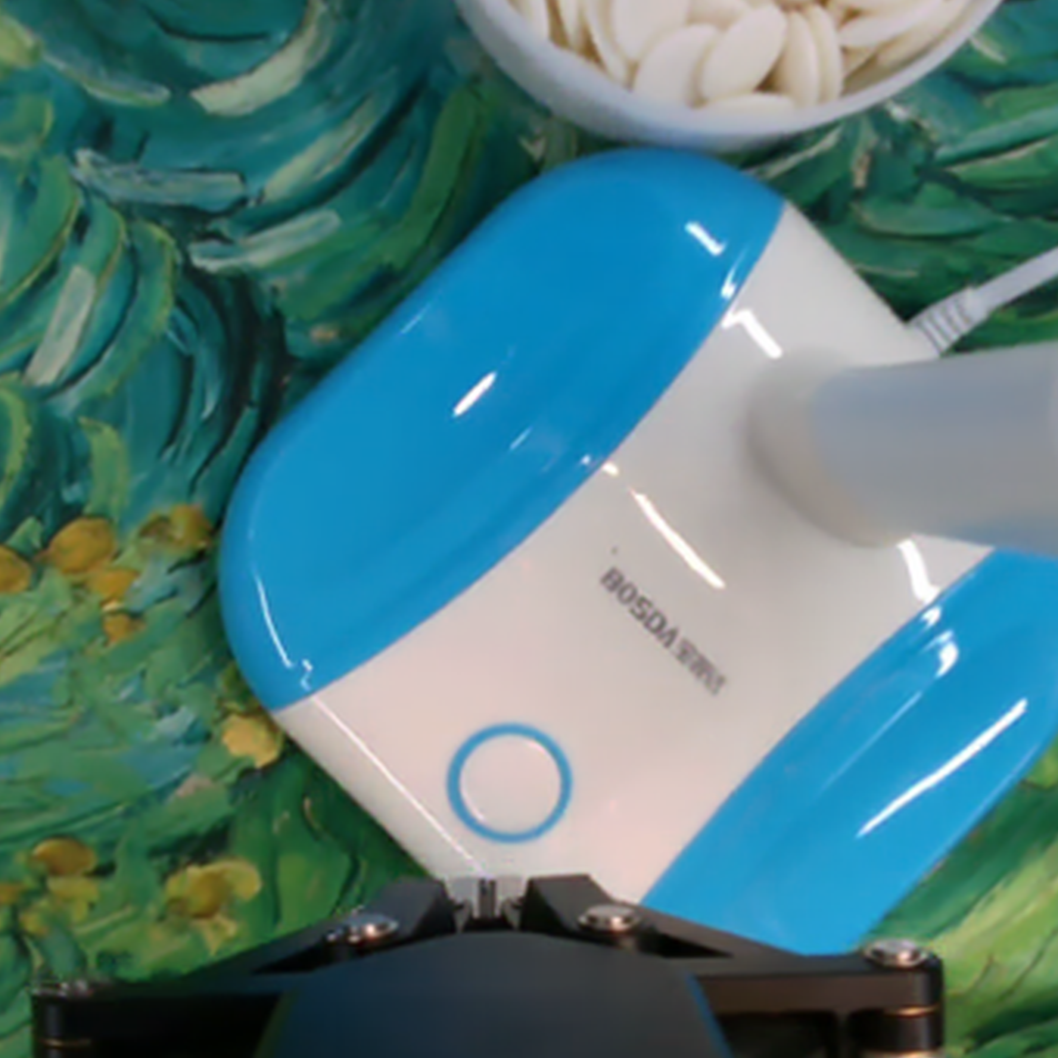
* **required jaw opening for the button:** 2.6 cm
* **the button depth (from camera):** 30.4 cm
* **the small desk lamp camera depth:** 30.1 cm
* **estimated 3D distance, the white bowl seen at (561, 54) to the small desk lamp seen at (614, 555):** 10.2 cm
